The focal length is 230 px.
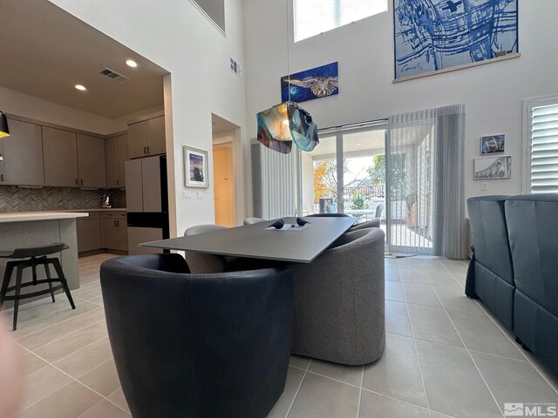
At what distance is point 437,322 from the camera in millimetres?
1778

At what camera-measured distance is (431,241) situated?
371 cm

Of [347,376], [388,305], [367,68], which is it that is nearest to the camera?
[347,376]

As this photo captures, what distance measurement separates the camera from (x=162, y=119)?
3.73 metres

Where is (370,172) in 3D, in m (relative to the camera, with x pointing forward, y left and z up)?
(4.22, -1.67, 0.66)

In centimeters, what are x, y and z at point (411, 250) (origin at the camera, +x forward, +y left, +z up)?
(382, -217, -68)

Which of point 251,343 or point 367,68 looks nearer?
point 251,343

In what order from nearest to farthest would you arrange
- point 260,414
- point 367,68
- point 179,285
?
point 179,285
point 260,414
point 367,68

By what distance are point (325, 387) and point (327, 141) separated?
4126 millimetres

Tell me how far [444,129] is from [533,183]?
4.53 ft

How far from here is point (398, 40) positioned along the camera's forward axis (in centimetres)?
384

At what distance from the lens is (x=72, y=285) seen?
2629 millimetres

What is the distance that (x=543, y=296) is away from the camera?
121 centimetres

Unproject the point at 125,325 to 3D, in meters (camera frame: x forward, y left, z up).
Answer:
(0.80, 0.53, -0.40)

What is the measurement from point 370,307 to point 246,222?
1819 millimetres

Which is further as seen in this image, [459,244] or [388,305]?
[459,244]

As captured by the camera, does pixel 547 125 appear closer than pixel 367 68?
Yes

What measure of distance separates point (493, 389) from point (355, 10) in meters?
5.38

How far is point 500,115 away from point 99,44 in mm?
5278

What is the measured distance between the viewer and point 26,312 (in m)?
2.15

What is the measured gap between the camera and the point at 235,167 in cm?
505

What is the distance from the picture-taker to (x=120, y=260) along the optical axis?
3.13 ft

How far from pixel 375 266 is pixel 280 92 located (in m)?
4.43
